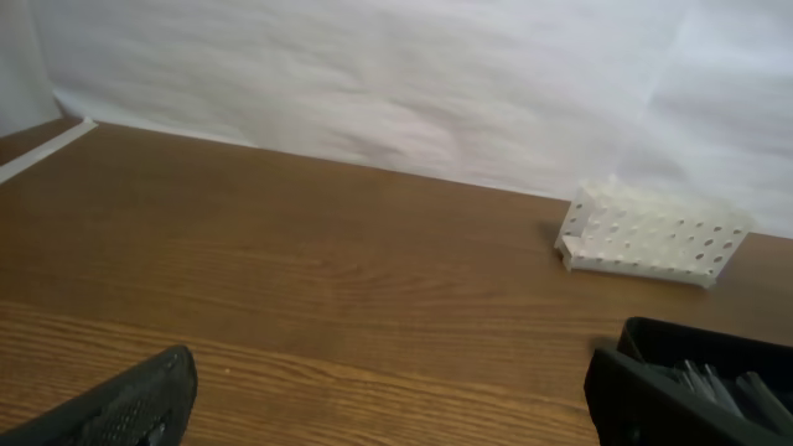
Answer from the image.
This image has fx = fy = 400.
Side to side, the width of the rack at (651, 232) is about 10 cm.
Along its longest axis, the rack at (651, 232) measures 19 cm.
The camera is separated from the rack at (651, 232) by 44 cm.
